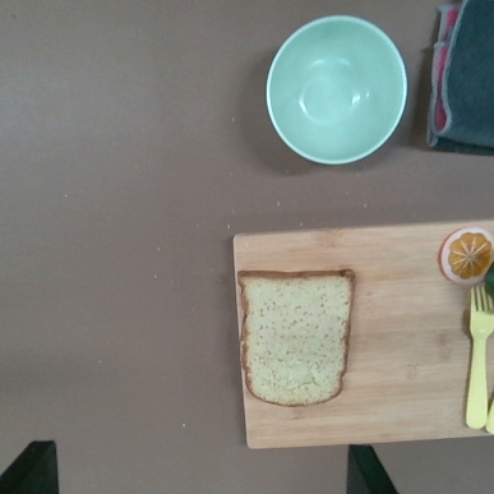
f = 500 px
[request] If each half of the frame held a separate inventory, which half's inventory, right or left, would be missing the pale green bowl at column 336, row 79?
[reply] Left.
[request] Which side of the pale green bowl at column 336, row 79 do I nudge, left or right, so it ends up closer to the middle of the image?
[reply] Right.
